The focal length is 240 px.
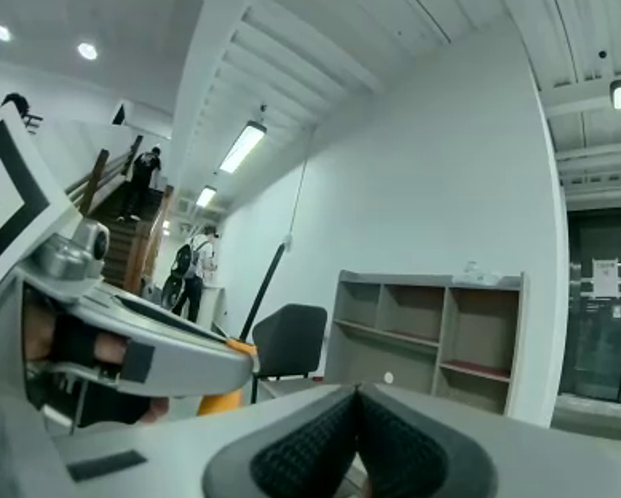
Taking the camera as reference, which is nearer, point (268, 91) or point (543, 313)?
point (543, 313)

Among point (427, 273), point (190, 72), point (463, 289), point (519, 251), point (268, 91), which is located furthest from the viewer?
point (268, 91)

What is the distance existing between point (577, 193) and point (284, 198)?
3.37m

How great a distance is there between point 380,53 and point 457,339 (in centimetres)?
188.8

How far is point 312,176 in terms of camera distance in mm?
2158

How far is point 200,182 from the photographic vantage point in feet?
14.96

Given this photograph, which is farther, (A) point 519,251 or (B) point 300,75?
(B) point 300,75

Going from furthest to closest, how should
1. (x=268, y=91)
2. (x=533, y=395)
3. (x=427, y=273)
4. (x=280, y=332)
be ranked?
(x=268, y=91) → (x=280, y=332) → (x=427, y=273) → (x=533, y=395)

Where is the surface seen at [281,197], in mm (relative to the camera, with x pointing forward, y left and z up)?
(2674, 320, 567)

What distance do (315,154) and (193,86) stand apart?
1308 millimetres

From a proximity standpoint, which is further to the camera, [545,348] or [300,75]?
[300,75]

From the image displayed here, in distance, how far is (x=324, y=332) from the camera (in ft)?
4.58

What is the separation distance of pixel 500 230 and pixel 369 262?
68.9cm

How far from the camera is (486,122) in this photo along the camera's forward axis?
0.85 metres

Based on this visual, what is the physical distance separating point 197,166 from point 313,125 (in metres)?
2.42

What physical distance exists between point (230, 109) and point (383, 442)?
302.9cm

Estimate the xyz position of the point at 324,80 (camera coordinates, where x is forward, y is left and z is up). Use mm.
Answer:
(1878, -69, 1443)

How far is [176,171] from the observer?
369.5 centimetres

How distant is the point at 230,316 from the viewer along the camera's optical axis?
3.44 m

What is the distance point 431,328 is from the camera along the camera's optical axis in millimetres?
855

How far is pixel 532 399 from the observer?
1.523 ft

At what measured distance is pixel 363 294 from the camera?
122.9 cm

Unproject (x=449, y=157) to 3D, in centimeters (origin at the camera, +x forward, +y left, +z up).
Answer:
(98.2, -63.2, 44.9)
